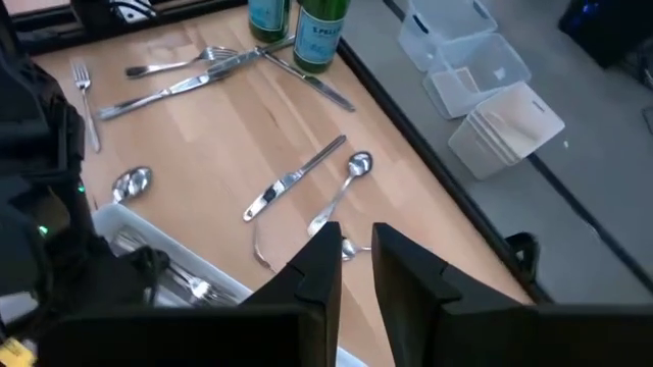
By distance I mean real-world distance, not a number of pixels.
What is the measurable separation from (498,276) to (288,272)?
1.819ft

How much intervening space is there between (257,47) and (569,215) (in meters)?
1.86

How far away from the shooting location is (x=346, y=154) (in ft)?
1.85

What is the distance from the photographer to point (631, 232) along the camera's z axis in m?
1.77

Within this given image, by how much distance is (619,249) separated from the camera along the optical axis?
5.611 feet

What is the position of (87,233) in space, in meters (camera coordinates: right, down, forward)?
(-0.217, 0.047, 0.300)

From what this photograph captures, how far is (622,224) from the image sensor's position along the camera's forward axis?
5.857 feet

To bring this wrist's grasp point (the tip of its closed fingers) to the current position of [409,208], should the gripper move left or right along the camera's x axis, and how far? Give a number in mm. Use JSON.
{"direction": "right", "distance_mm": 129}

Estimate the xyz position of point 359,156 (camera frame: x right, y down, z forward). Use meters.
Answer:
(0.059, -0.044, 0.561)

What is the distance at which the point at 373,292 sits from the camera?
0.48 metres

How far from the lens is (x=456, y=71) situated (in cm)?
194.1

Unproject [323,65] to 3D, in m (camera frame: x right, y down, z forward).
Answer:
(-0.001, -0.214, 0.606)

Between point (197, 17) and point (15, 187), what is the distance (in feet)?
1.65

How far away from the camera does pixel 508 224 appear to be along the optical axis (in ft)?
5.34

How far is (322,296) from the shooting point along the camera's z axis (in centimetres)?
6.1

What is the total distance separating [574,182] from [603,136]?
0.50 metres

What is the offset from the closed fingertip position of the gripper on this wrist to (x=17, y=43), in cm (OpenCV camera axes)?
(-25.0, -12.7, 14.8)

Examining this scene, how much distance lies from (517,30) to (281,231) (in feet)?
8.66

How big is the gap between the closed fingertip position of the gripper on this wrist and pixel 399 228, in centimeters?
43.5

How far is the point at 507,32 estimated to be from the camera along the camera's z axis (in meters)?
2.32

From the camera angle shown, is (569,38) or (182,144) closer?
(182,144)

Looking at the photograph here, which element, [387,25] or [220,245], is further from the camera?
[387,25]

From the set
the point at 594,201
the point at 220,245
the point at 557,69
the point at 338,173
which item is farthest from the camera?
the point at 557,69

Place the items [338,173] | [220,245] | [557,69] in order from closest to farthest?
[220,245]
[338,173]
[557,69]

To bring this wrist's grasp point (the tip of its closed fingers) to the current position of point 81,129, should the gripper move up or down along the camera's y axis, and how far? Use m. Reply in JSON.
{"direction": "up", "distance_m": 0.065}

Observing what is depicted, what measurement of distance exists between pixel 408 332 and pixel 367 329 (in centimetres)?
41.9

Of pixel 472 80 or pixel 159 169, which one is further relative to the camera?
pixel 472 80
